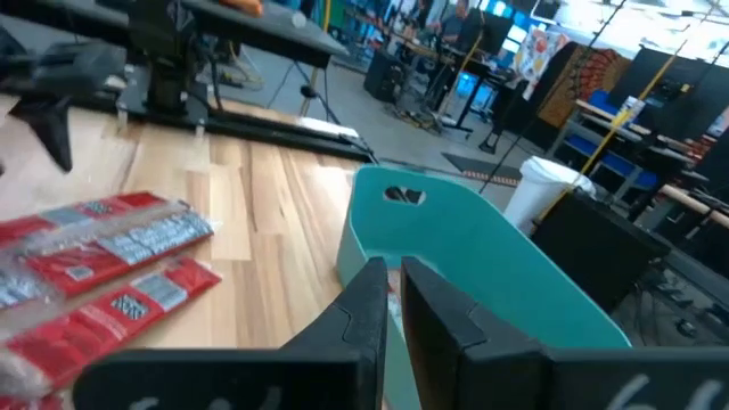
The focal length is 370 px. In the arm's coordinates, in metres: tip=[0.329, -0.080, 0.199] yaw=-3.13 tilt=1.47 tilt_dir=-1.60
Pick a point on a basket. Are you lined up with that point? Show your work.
Basket: at (478, 251)
Where the gripper would land if lowered vertically: below the picture
Offset right in the picture ≈ 0.187 m
Offset up in the picture ≈ 0.288 m
Picture right, in the arm's axes = (cos(yaw), sin(yaw)) = (cos(-3.13), sin(-3.13)) = (-1.000, -0.012)
Picture up, in the arm's axes = (-sin(yaw), cos(yaw)) = (0.012, -1.000)
Move = offset right * picture right + offset up * picture up = 0.187 * (-1.000, -0.012) + 0.288 * (0.012, -1.000) = (-0.184, -0.290) m
Goal = tip + move = (0.329, -0.080) + (-0.184, -0.290) = (0.145, -0.370) m
Distance to move = sqrt((-0.184)^2 + (-0.290)^2) = 0.343 m
Lined up (within 0.02 m)? 0.343 >= 0.02, so no
